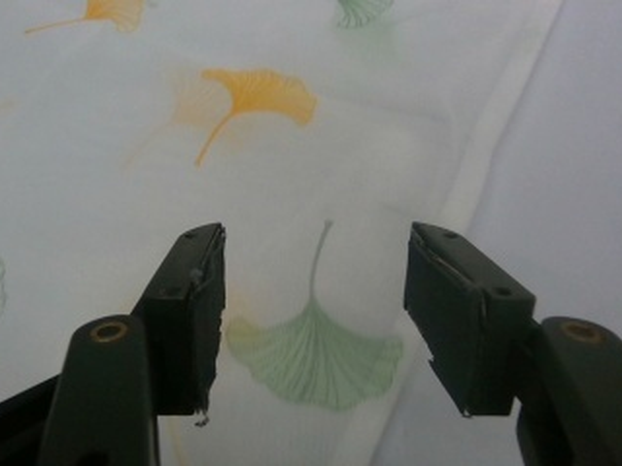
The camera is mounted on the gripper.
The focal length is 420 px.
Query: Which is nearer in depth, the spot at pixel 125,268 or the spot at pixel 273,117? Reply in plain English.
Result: the spot at pixel 125,268
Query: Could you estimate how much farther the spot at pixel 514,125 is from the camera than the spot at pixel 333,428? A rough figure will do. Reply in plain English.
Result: 0.05 metres behind.
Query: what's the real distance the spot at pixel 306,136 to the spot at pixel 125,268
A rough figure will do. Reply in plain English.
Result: 0.09 metres or so.
